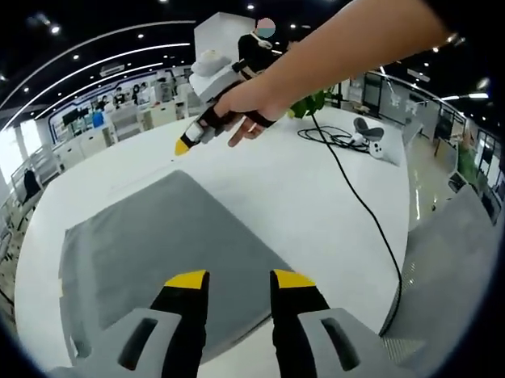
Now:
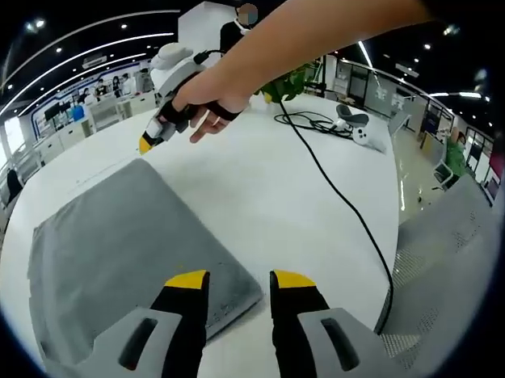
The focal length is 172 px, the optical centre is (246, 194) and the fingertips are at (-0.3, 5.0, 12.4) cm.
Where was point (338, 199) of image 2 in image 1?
[360, 207]
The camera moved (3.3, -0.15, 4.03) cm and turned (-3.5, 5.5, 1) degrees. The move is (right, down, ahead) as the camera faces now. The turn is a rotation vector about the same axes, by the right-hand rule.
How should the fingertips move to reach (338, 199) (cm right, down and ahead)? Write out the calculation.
Match in image 1: (360, 207)
Lens distortion: too large to triangulate
Estimated depth ≈ 25.8 cm
Right of the camera ≈ 15.4 cm
Down from the camera ≈ 0.9 cm
Offset = (right, down, depth) − fingertips = (15.4, 0.9, 25.8) − (-0.3, 5.0, 12.4) = (15.7, -4.1, 13.4) cm
Between the fingers? no
